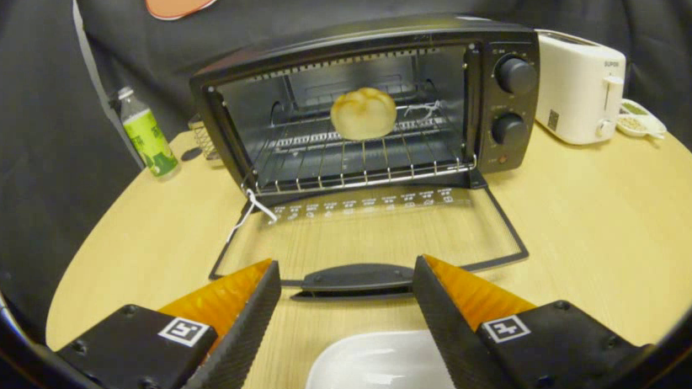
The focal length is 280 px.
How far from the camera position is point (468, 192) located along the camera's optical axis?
29.0 centimetres

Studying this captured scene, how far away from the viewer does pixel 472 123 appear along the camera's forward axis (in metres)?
0.237

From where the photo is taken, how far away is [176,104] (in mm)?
593

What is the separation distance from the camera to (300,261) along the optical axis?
0.842 ft

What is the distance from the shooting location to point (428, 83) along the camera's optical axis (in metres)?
0.362

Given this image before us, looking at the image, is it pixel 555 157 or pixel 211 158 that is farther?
pixel 211 158

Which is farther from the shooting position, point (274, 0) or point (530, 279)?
point (274, 0)

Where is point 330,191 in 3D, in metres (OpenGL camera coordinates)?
(-0.018, 0.004, -0.323)

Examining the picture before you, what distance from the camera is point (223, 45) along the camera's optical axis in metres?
0.499

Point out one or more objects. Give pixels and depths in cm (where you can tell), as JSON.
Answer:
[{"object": "white toaster", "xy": [579, 89]}, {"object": "wire rack", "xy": [356, 157]}, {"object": "small dish", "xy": [641, 120]}, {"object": "thin white cord", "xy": [263, 208]}, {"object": "green label", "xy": [146, 134], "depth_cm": 36.9}, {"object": "light wooden table", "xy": [600, 228]}]

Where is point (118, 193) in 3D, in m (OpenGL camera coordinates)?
(-0.688, -0.023, -0.624)

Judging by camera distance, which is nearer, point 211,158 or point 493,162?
point 493,162

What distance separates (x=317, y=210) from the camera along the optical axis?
0.315 metres

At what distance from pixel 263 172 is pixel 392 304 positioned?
0.701ft

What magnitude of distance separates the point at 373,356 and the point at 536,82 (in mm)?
289

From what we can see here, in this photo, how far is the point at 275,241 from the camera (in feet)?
0.933

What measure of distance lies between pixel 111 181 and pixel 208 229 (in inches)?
23.67

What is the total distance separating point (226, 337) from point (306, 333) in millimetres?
136
